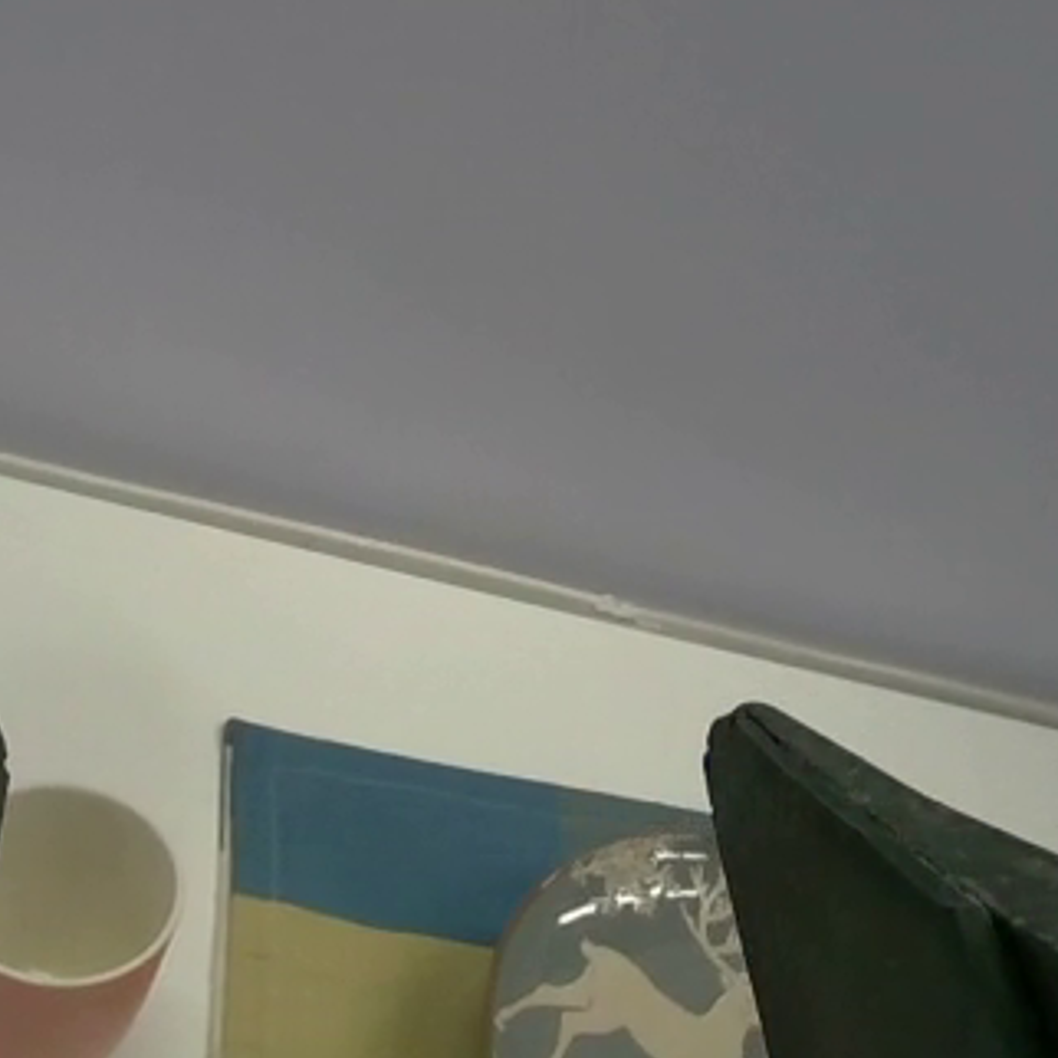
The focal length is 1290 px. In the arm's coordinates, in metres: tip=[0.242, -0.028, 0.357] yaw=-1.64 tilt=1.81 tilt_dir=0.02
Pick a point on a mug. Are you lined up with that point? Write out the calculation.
Mug: pixel (80, 908)
Going straight down, the gripper lands: below the picture
Error right in the picture ≈ -0.019 m
Error up in the picture ≈ 0.196 m
Picture right, in the arm's axes = (cos(yaw), sin(yaw)) = (cos(-1.64), sin(-1.64)) = (-0.069, -0.998)
Picture up, in the arm's axes = (-sin(yaw), cos(yaw)) = (0.998, -0.069)
Move = error right × picture right + error up × picture up = -0.019 × (-0.069, -0.998) + 0.196 × (0.998, -0.069) = (0.197, 0.005) m
Target = tip + move = (0.242, -0.028) + (0.197, 0.005) = (0.439, -0.023) m
Length of the move = √(0.197² + 0.005²) = 0.197 m
Lined up (within 0.02 m)? 0.197 ≥ 0.02, so no
